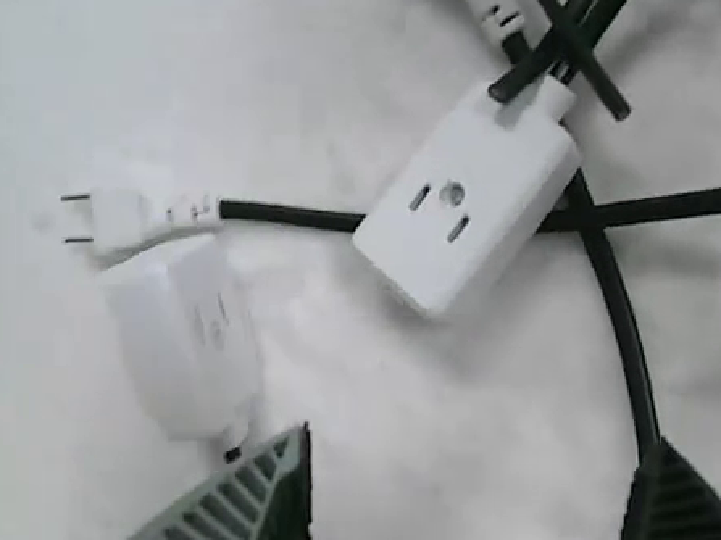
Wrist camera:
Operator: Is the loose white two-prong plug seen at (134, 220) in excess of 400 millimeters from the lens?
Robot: No
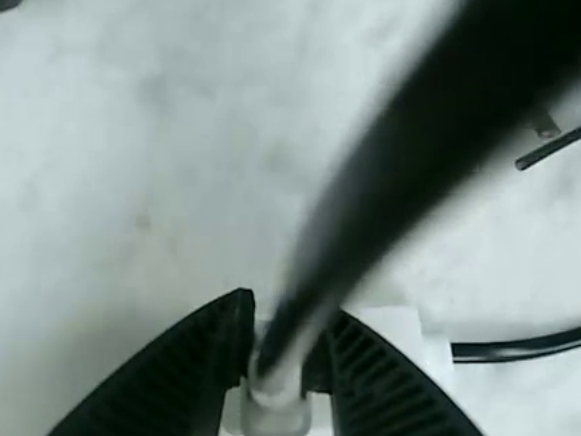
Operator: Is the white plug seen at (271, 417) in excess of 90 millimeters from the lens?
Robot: Yes
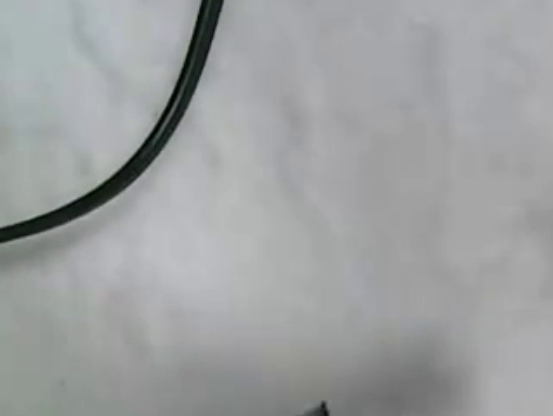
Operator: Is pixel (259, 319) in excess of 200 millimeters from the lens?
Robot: No
